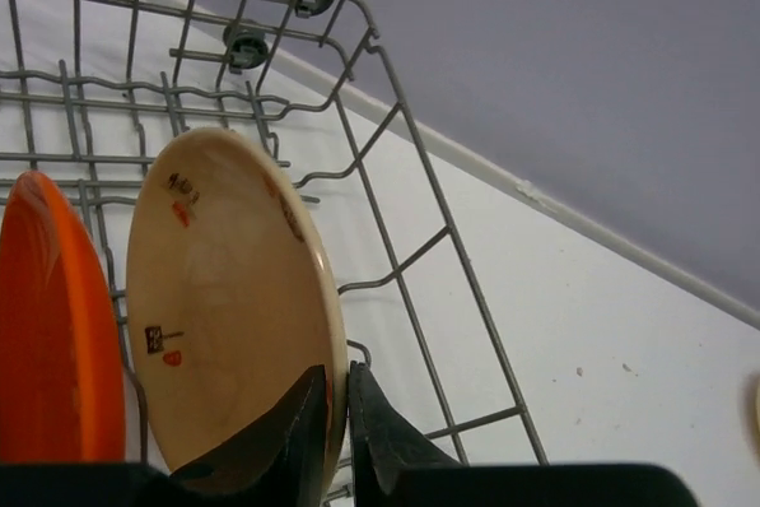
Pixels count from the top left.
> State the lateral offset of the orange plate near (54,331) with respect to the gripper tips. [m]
Left: 0.098 m.
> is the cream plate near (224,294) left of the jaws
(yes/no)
Yes.
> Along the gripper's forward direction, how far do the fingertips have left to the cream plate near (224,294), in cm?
5.1 cm.
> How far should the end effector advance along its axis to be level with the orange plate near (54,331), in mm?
24 mm.
